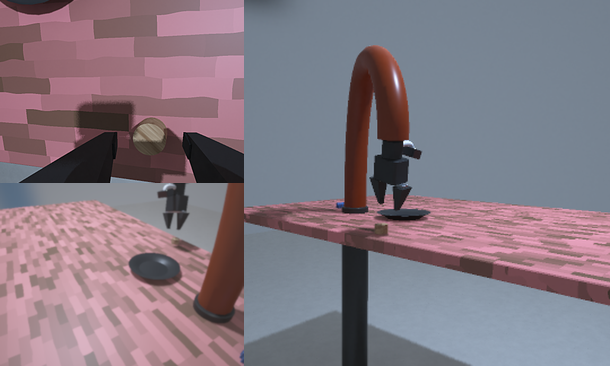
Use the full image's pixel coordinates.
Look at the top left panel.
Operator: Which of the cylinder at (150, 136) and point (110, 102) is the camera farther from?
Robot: Point (110, 102)
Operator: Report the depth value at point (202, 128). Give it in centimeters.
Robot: Roughly 17.7 centimeters
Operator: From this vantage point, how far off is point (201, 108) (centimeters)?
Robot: Roughly 17.5 centimeters
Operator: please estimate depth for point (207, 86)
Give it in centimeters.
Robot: Roughly 17.1 centimeters
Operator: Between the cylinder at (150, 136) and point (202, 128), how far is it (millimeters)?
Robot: Roughly 54 millimeters
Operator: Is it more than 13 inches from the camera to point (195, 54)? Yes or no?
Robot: No
